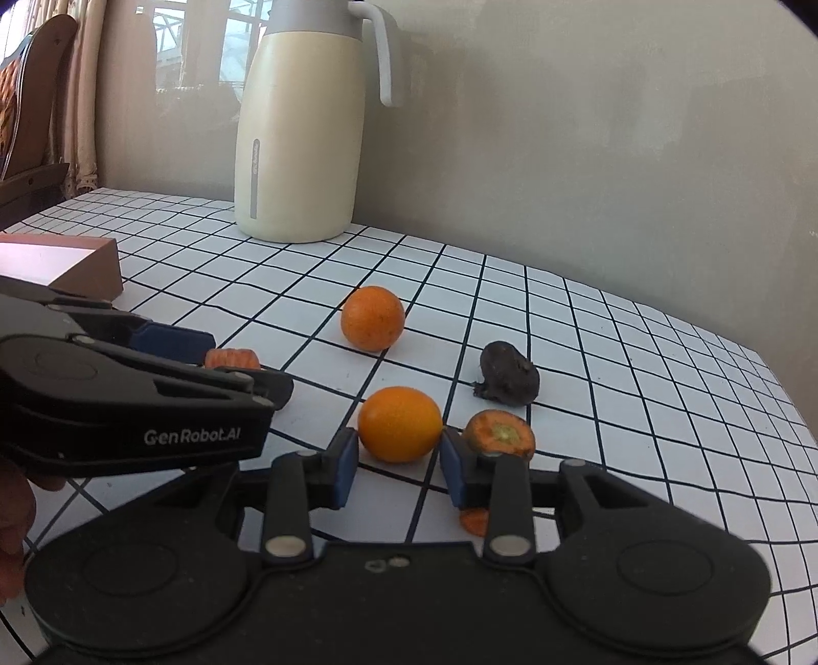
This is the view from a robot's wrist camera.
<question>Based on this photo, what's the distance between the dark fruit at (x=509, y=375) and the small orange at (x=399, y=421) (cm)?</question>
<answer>8.9 cm</answer>
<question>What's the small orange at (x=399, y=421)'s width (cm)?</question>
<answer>3.3 cm</answer>
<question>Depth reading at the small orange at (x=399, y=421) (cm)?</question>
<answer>14.1 cm</answer>
